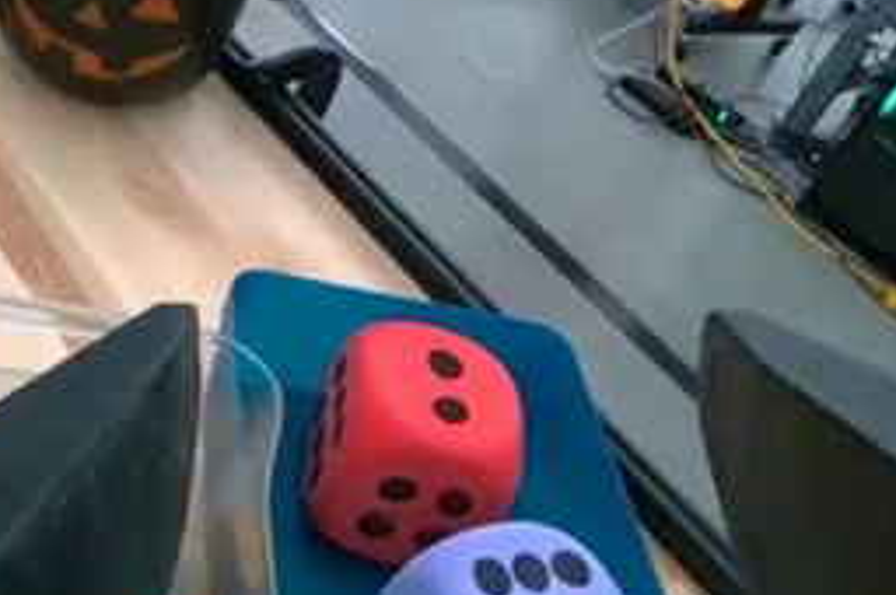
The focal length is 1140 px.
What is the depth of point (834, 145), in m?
3.13
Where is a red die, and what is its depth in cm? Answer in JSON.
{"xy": [421, 421], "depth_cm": 48.4}
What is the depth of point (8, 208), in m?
0.62
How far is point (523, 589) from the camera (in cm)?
43.3
